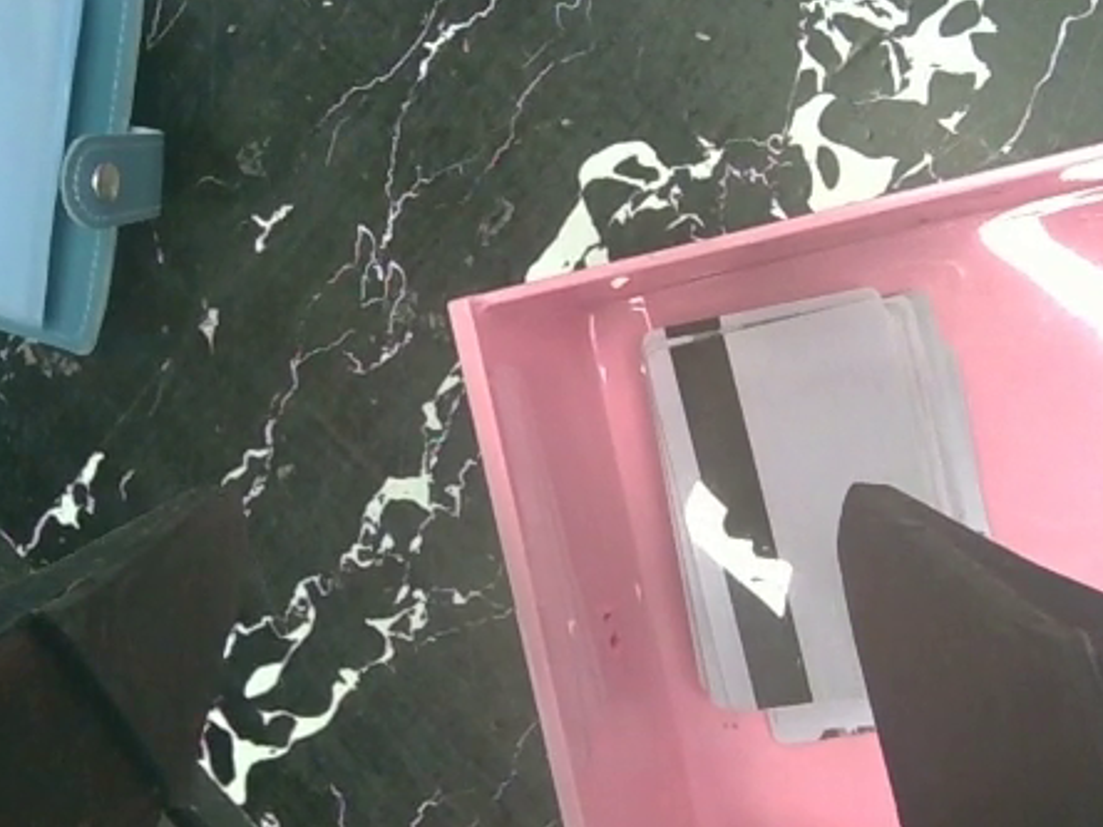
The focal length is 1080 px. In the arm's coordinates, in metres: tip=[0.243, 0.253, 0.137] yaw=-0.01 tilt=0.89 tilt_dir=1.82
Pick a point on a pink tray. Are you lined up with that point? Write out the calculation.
Pink tray: at (542, 507)
Where the gripper would land if lowered straight down: (648, 430)
Gap right in the image ≈ -0.011 m
Gap up in the image ≈ -0.011 m
Image right, in the arm's axes = (cos(yaw), sin(yaw)) = (cos(-0.01), sin(-0.01)) = (1.000, -0.010)
Image up, in the arm's axes = (-sin(yaw), cos(yaw)) = (0.010, 1.000)
Move = gap right * image right + gap up * image up = -0.011 * (1.000, -0.010) + (-0.011) * (0.010, 1.000) = (-0.011, -0.011) m
Goal = tip + move = (0.243, 0.253) + (-0.011, -0.011) = (0.232, 0.242) m
Length of the move = sqrt((-0.011)^2 + (-0.011)^2) = 0.016 m
Lined up (within 0.02 m)? 0.016 < 0.02, so yes
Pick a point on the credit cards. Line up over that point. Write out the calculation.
Credit cards: at (803, 490)
Where the gripper would land if lowered straight down: (648, 430)
Gap right in the image ≈ 0.036 m
Gap up in the image ≈ -0.013 m
Image right, in the arm's axes = (cos(yaw), sin(yaw)) = (cos(-0.01), sin(-0.01)) = (1.000, -0.010)
Image up, in the arm's axes = (-sin(yaw), cos(yaw)) = (0.010, 1.000)
Move = gap right * image right + gap up * image up = 0.036 * (1.000, -0.010) + (-0.013) * (0.010, 1.000) = (0.036, -0.013) m
Goal = tip + move = (0.243, 0.253) + (0.036, -0.013) = (0.279, 0.240) m
Length of the move = sqrt(0.036^2 + (-0.013)^2) = 0.038 m
Lined up before moving (within 0.02 m)? 0.038 >= 0.02, so no
